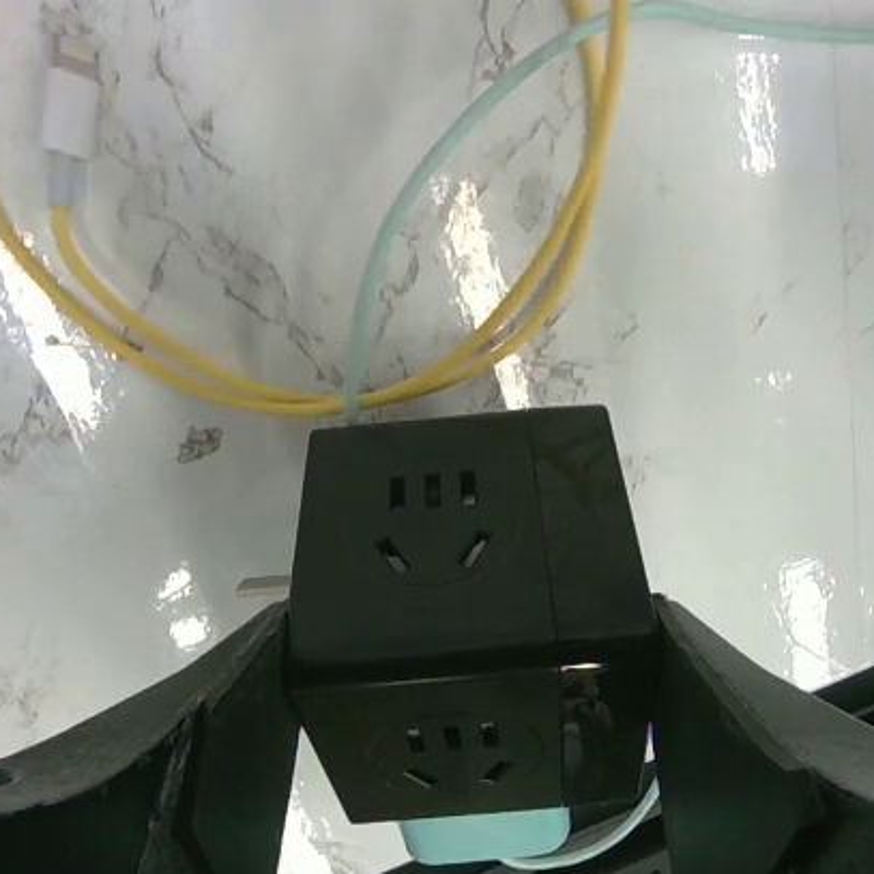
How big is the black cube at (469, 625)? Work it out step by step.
Actual size ≈ 7.4 cm
Edges: (458, 418), (480, 821)
Apparent size = sqrt((480 - 458)^2 + (821 - 418)^2) = 404 px
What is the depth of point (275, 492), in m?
0.195
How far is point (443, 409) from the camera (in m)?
0.200
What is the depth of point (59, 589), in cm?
18.8
